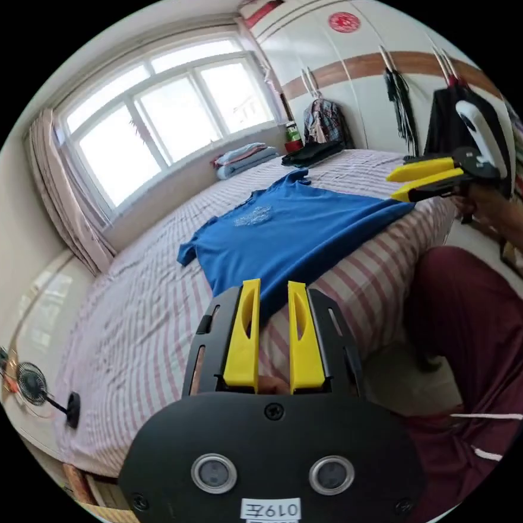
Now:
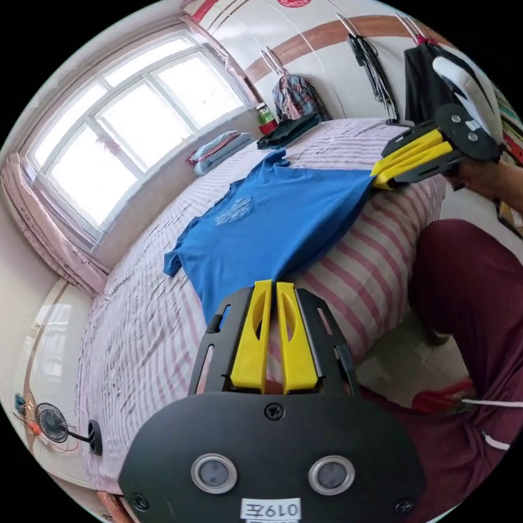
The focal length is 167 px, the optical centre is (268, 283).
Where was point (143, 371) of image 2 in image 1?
[140, 349]
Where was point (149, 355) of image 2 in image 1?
[150, 335]
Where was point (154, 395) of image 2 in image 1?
[148, 372]
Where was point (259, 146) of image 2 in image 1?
[283, 162]
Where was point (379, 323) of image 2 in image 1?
[374, 330]
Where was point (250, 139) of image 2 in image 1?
[275, 154]
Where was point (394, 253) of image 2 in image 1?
[393, 269]
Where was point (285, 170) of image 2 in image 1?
[305, 187]
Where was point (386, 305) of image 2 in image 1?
[382, 314]
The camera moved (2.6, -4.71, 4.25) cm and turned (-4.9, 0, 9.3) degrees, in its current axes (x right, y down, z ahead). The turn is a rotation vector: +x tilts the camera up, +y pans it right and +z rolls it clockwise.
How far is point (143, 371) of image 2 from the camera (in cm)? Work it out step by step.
Same point in image 1: (140, 349)
Lens distortion: too large to triangulate
Depth ≈ 44.9 cm
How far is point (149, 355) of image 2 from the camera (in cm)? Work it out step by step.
Same point in image 1: (150, 335)
Lens distortion: too large to triangulate
Depth ≈ 47.8 cm
